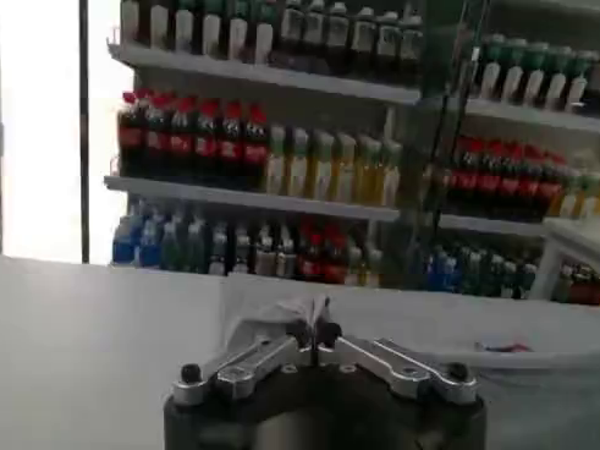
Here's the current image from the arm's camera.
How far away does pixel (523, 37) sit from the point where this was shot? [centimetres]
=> 149.0 cm
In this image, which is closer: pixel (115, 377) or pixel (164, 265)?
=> pixel (115, 377)
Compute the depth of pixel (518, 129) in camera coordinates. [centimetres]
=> 160.6 cm
